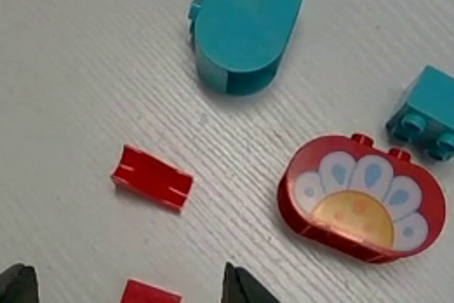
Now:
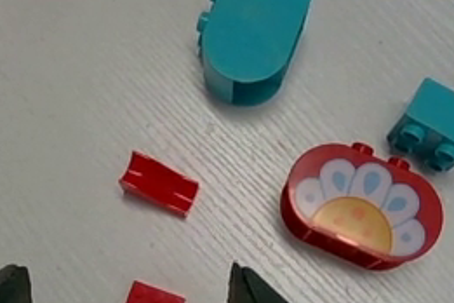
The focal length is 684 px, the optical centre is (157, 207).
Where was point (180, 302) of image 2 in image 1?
[176, 300]
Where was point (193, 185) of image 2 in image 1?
[188, 179]
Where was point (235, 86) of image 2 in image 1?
[229, 75]
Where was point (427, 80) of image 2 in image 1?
[428, 68]
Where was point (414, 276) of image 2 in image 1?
[416, 268]
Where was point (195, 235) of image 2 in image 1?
[190, 231]
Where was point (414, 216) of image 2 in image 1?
[417, 209]
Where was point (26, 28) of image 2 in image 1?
[10, 16]
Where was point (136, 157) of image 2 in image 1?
[128, 151]
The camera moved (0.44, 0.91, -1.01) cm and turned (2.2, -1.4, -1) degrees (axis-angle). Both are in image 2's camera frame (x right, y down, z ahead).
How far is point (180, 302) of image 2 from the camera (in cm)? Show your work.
In image 1: (176, 300)
Lens distortion: small
Without the rotation = (176, 300) rotated by (-2.2, 1.4, 1) degrees = (191, 327)
Shift in y = 327 − 302 = 25 px
Pixels from centre = 327 − 207 = 120 px
Depth = (focal length × move down − pixels from centre × move ahead) / shift = (684 × 0.91 − 120 × (-1.01)) / 25 = (622.44 − (-121.2)) / 25 = 743.64 / 25 = 29.7 cm
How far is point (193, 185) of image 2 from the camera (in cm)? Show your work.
In image 1: (188, 179)
Lens distortion: small
Without the rotation = (188, 179) rotated by (-2.2, 1.4, 1) degrees = (205, 206)
Shift in y = 206 − 185 = 21 px
Pixels from centre = 206 − 207 = -1 px
Depth = (focal length × move down − pixels from centre × move ahead) / shift = (684 × 0.91 − (-1) × (-1.01)) / 21 = (622.44 − 1.01) / 21 = 621.43 / 21 = 29.6 cm
